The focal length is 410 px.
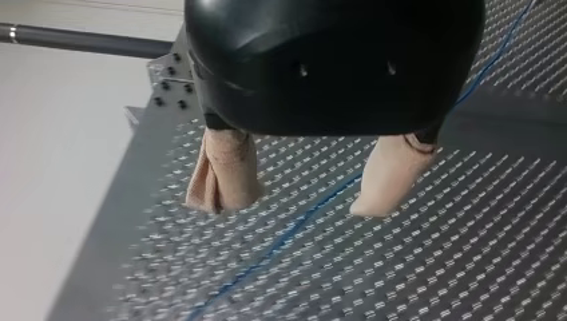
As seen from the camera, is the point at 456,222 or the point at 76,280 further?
the point at 456,222

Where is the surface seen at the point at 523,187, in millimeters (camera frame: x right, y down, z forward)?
(269, 17, 467)

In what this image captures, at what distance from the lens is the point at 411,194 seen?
45.1 cm

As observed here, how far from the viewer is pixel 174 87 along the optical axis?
527 millimetres

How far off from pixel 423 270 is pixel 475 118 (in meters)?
0.243

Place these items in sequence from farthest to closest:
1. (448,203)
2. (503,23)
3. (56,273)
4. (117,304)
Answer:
(503,23)
(448,203)
(56,273)
(117,304)

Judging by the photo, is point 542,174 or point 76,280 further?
point 542,174

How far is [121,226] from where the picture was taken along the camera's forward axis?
399 mm

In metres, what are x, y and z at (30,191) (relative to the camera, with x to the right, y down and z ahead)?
(-0.280, 0.020, 0.442)

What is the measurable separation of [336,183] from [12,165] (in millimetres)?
368

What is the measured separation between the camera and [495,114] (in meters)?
0.540

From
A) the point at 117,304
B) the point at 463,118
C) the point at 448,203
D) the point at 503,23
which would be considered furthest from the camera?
the point at 503,23

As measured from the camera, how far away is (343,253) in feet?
1.312

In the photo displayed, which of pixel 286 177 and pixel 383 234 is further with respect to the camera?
pixel 286 177

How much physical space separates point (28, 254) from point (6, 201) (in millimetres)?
80

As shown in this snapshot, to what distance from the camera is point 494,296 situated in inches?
15.17

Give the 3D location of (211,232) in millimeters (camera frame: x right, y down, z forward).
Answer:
(-76, 58, 403)

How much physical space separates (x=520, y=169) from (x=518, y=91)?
0.487 ft

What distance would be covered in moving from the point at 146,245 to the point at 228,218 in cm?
8.1

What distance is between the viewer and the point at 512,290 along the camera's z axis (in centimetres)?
39.0

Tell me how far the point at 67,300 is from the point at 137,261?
63mm

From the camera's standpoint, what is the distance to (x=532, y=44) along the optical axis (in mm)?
645

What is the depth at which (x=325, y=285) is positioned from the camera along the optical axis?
0.379 metres
